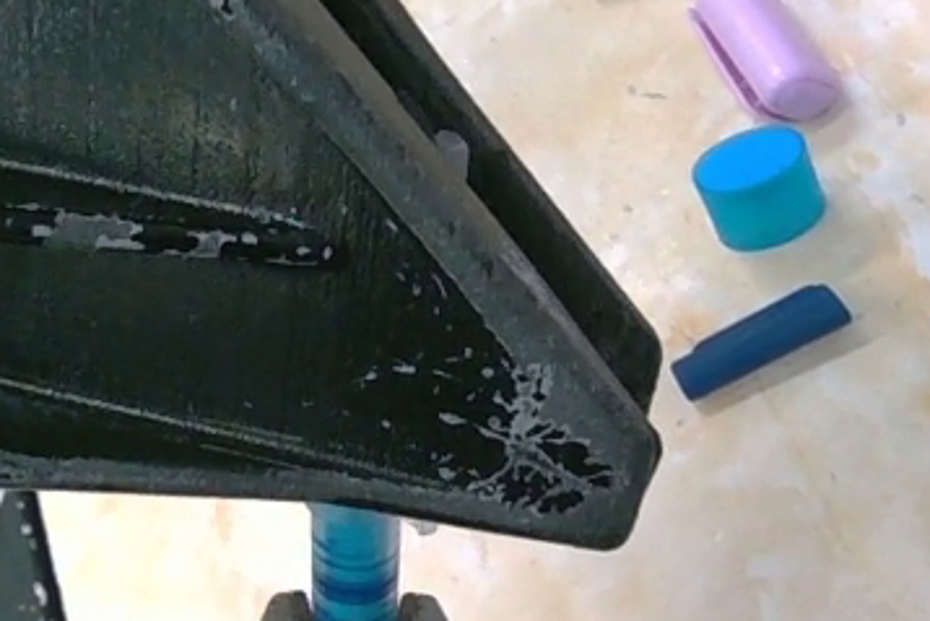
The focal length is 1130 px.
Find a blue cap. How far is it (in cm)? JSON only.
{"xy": [752, 172], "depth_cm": 25.6}
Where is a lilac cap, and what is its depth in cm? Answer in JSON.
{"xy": [775, 68], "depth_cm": 27.0}
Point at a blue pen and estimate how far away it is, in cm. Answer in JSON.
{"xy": [362, 601], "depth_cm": 12.2}
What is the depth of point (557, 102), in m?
0.321
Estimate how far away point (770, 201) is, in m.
0.261
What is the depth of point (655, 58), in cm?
31.1
